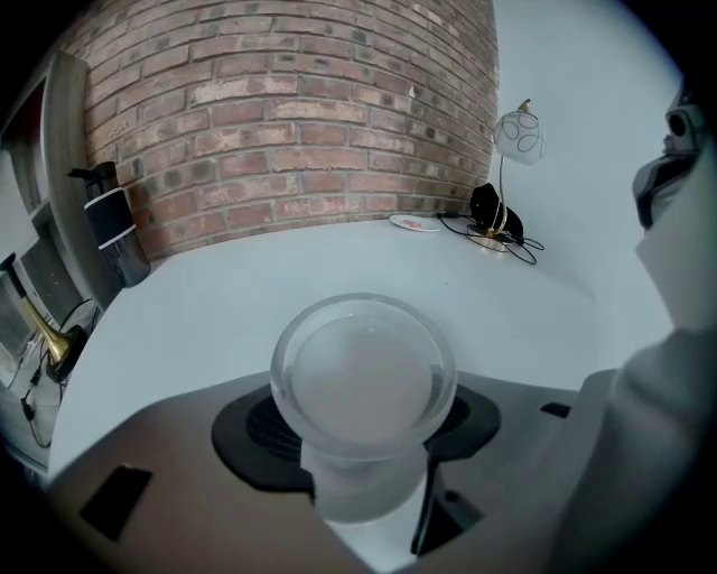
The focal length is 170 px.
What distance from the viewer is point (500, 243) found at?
37.1 cm

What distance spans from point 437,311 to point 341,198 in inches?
14.59

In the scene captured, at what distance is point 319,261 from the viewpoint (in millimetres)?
274

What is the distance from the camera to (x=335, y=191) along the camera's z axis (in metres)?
0.398

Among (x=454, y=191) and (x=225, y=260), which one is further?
(x=454, y=191)

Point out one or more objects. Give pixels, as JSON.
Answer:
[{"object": "black bottle", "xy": [109, 219]}]

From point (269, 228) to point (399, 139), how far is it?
16.79 inches

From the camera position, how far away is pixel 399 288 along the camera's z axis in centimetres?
22.6

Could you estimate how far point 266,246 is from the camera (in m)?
0.317

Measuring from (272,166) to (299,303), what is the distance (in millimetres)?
325

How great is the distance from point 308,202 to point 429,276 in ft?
1.082

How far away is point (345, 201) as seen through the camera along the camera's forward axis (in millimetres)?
425

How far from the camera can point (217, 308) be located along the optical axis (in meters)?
0.173

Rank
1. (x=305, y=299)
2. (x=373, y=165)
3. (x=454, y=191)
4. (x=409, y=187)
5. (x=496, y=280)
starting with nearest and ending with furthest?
(x=305, y=299) → (x=496, y=280) → (x=373, y=165) → (x=409, y=187) → (x=454, y=191)

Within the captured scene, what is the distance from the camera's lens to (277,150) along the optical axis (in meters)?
0.288

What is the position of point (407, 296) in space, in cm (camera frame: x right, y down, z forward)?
(6.4, 1.5, 21.3)

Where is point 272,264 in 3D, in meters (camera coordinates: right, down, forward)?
(-0.141, -0.035, 0.262)

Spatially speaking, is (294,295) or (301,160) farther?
(301,160)
